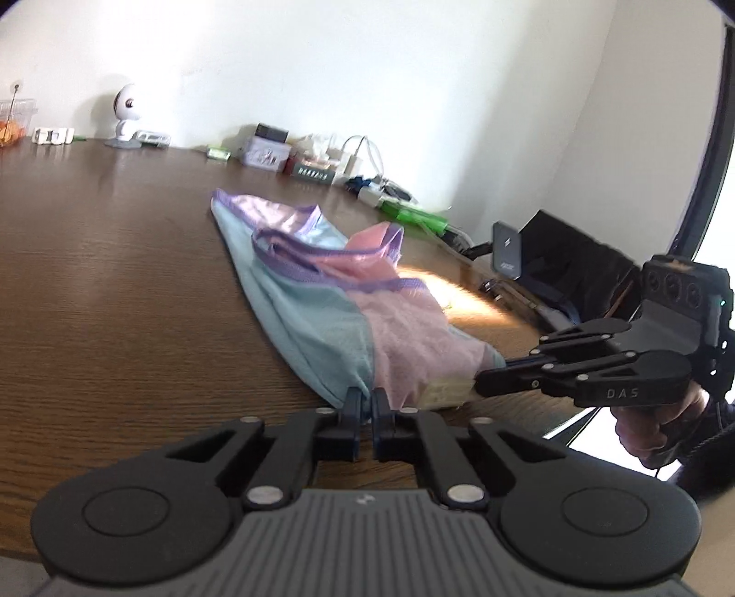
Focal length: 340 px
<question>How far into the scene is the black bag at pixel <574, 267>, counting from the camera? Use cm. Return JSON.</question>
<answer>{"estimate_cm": 83.0}</answer>
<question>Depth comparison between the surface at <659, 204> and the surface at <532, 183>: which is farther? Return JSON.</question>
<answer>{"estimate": "surface at <532, 183>"}</answer>
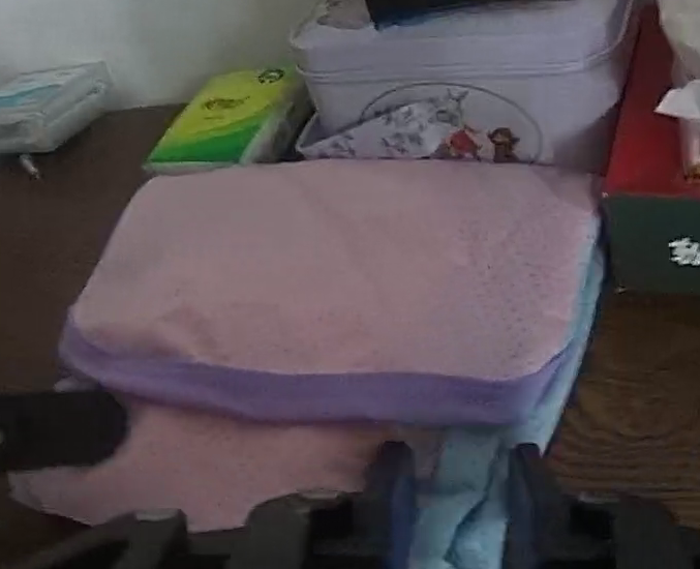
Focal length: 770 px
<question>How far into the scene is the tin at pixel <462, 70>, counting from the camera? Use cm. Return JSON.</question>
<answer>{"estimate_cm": 21.1}</answer>
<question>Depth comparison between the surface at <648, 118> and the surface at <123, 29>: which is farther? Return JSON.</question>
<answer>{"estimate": "surface at <123, 29>"}</answer>
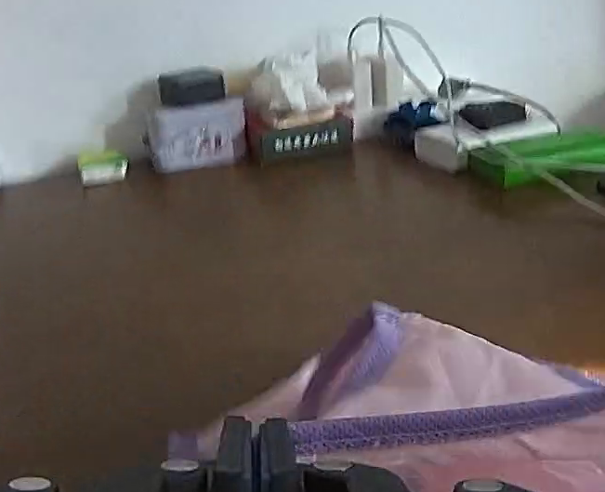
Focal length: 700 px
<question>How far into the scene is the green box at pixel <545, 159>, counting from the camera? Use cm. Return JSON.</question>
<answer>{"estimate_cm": 61.1}</answer>
